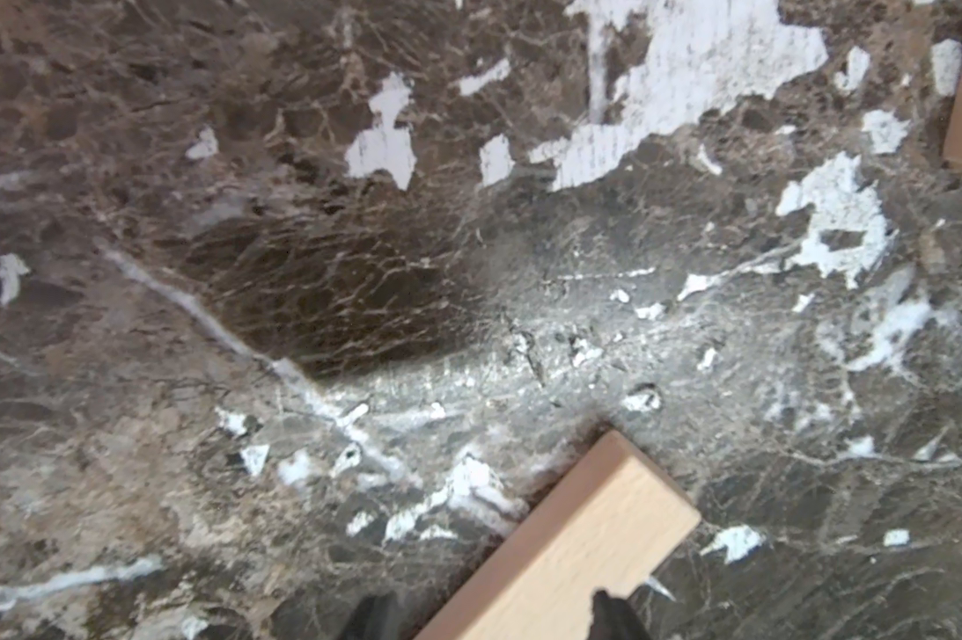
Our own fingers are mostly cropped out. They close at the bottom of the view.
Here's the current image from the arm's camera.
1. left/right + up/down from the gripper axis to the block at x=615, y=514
right: 2.9cm, down: 2.2cm
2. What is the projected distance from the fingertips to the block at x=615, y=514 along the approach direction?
approx. 4.5cm
